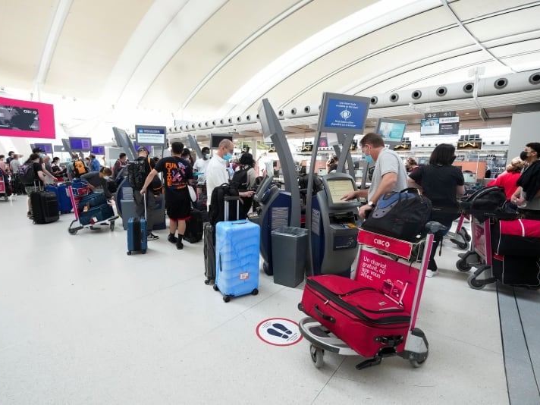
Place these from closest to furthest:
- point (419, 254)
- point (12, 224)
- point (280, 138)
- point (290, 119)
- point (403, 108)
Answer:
point (419, 254) < point (280, 138) < point (12, 224) < point (403, 108) < point (290, 119)

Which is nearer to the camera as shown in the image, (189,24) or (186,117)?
(189,24)

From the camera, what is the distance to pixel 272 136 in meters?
2.83

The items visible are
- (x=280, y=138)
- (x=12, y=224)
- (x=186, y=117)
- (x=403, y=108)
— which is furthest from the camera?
(x=186, y=117)

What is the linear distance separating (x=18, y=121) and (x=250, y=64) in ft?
39.9

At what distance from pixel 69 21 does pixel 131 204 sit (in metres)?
12.2

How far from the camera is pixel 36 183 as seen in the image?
5.99 meters

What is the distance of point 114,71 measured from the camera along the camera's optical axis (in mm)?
15330

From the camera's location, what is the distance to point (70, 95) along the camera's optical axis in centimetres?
1629

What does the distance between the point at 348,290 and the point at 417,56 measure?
1936 cm

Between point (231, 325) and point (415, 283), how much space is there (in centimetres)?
136

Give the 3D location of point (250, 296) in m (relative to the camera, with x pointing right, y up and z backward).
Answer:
(-0.19, -0.93, -2.56)

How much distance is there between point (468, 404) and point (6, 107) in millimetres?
16749

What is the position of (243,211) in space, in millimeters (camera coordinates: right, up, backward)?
(-394, -127, -3756)

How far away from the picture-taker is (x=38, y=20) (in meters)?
11.1

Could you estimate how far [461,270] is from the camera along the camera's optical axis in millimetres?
3409

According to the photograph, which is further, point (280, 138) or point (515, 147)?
point (515, 147)

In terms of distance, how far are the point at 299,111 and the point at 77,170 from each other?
6.90 meters

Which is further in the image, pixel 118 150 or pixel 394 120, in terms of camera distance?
pixel 118 150

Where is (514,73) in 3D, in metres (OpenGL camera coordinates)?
(4.74, 2.49, -5.24)

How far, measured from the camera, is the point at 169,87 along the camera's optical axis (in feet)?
56.4

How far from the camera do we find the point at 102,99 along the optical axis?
17.1 metres

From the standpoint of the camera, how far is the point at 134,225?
3658 millimetres
